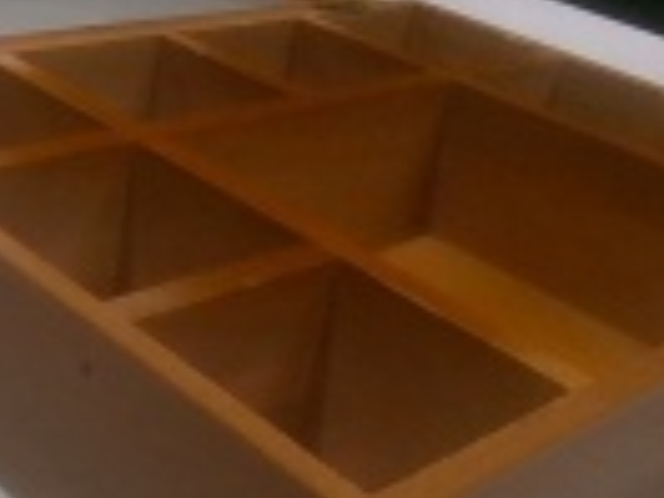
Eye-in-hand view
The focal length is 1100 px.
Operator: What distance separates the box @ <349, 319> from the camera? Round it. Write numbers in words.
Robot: Twenty-three centimetres
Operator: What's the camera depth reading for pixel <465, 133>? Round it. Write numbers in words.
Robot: Thirty-six centimetres
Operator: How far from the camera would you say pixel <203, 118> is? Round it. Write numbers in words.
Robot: Twenty-eight centimetres
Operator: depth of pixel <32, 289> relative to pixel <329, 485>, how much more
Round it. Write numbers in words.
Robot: Three centimetres
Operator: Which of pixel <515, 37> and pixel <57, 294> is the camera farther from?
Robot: Pixel <515, 37>
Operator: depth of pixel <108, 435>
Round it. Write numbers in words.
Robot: Nineteen centimetres
